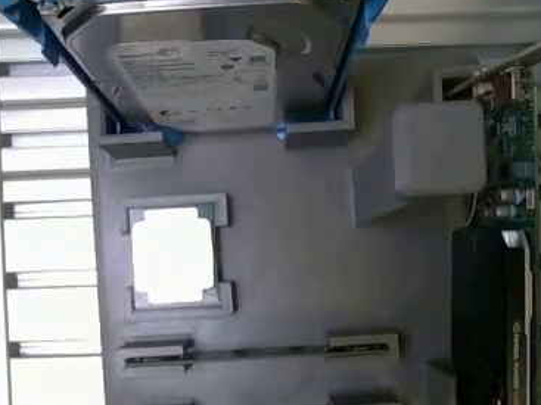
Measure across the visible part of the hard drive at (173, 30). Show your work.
Actual size: about 11.1 cm
Edge pixels: (30, 33), (369, 26)
Size in the image = sqrt((369 - 30)^2 + (33 - 26)^2) = 339 px
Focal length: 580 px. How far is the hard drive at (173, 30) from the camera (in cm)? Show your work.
Depth = focal length * actual size / size in the image = 580 * 11.1 / 339 = 19.0 cm
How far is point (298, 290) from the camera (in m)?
0.319
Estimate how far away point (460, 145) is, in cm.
17.9
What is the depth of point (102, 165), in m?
0.320
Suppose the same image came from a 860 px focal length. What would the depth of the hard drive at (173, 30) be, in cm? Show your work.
Depth = focal length * actual size / size in the image = 860 * 11.1 / 339 = 28.2 cm
